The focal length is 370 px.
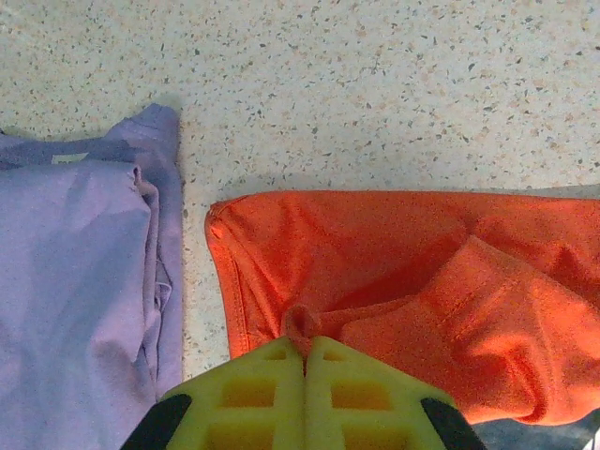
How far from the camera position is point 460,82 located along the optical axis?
19.9 centimetres

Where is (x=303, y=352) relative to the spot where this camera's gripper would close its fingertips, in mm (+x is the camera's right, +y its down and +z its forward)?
(-1, -6, -13)

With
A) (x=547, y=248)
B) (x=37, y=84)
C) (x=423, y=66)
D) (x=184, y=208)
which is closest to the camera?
(x=547, y=248)

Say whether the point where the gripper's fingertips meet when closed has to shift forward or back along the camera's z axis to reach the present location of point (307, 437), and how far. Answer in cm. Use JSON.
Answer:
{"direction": "back", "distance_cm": 4.0}

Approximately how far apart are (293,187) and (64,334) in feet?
0.512

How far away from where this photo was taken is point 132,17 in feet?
0.815

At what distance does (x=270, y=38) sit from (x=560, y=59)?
0.528ft

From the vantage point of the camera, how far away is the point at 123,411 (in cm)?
19.4

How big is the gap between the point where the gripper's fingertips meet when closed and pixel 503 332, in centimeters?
9.1

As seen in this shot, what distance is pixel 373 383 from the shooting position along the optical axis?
2.74 inches

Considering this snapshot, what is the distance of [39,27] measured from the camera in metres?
0.265

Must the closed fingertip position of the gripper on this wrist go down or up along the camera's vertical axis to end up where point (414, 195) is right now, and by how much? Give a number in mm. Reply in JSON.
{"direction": "up", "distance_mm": 50}

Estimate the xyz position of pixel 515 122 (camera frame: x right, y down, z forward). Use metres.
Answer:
(0.114, -0.054, 0.191)

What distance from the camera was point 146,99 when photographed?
24.1 cm

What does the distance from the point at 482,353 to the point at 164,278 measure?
0.170 metres

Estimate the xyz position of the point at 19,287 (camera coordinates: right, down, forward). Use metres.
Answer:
(-0.167, 0.038, 0.215)

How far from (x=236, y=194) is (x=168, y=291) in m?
0.071

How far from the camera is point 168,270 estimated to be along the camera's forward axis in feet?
0.713

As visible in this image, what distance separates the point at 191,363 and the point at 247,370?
0.559 feet

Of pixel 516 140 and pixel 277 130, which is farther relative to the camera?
pixel 277 130

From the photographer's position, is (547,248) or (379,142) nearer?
(547,248)

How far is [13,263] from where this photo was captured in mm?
215

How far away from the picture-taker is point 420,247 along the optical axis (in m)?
0.189

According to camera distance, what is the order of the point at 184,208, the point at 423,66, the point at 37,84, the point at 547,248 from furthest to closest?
1. the point at 37,84
2. the point at 184,208
3. the point at 423,66
4. the point at 547,248

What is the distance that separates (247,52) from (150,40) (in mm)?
71

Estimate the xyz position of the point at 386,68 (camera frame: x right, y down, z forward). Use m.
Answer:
(0.050, -0.089, 0.208)
